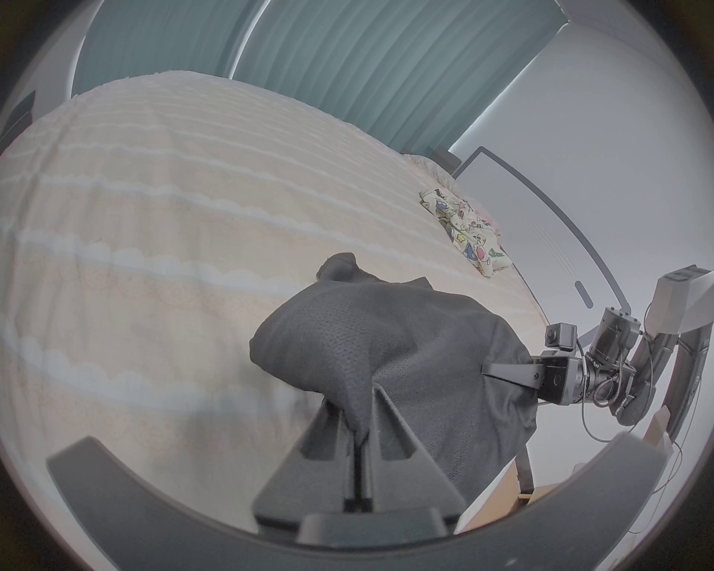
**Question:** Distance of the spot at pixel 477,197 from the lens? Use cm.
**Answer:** Its depth is about 116.6 centimetres.

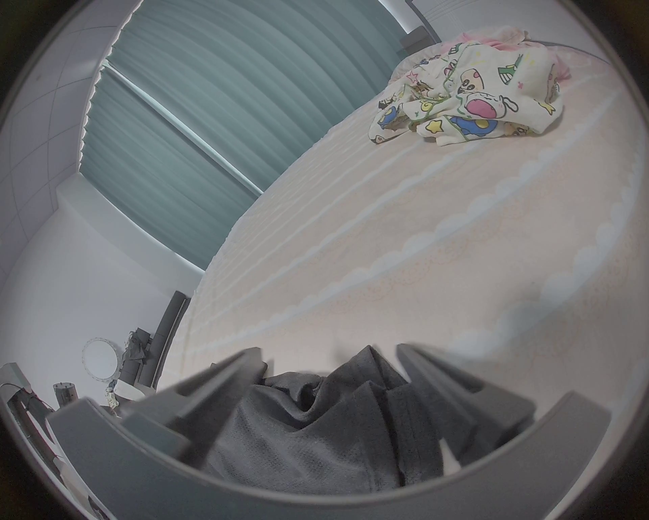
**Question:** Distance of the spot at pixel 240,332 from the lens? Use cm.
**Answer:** Its depth is about 23.6 centimetres.

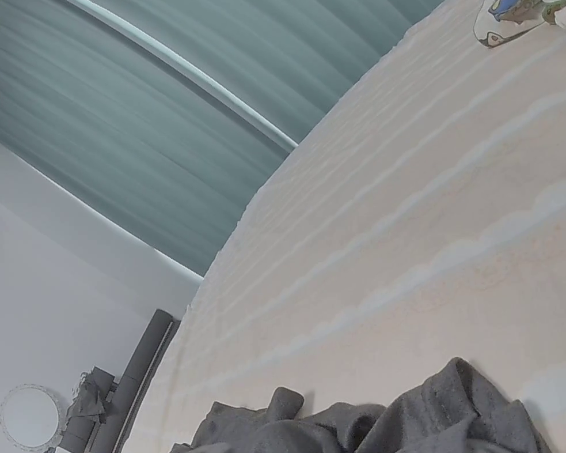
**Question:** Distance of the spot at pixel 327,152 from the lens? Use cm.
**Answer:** Its depth is about 60.9 centimetres.

